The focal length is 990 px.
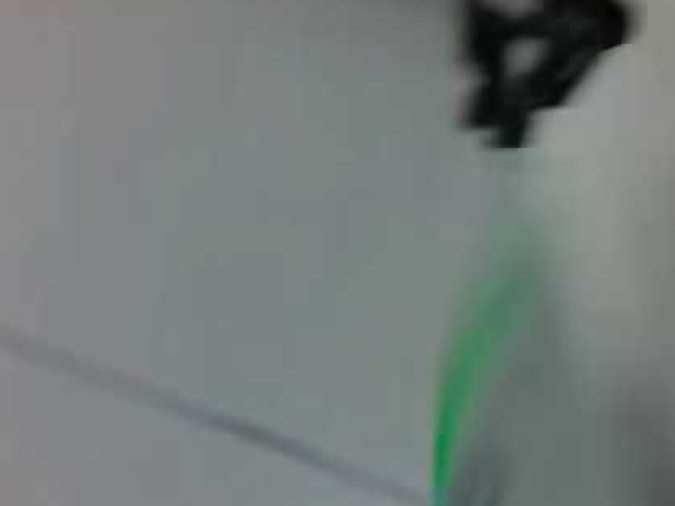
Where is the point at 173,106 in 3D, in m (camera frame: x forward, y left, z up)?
(0.638, 0.106, 0.094)

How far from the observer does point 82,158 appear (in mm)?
579

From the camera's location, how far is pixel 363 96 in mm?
735

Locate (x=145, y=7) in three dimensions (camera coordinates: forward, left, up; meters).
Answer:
(0.690, 0.133, 0.169)

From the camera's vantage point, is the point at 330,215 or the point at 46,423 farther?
the point at 330,215

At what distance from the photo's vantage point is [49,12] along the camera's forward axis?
2.122 feet

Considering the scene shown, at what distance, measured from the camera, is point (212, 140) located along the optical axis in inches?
25.00

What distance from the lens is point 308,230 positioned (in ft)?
2.043

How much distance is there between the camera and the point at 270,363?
0.545 m

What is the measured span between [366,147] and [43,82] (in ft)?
0.735

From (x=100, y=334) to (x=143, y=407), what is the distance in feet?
0.157

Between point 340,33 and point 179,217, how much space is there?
0.849ft

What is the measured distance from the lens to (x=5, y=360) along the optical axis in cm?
47.4

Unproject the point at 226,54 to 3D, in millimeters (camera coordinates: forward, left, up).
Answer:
(695, 77, 138)

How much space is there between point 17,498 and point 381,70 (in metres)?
0.451

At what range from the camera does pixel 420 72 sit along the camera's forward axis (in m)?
0.790

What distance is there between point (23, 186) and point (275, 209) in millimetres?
155

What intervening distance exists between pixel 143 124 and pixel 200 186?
55 mm

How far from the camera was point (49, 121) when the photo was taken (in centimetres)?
58.7

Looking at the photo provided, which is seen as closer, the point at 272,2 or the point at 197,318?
the point at 197,318

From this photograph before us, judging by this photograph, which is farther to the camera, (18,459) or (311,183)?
(311,183)
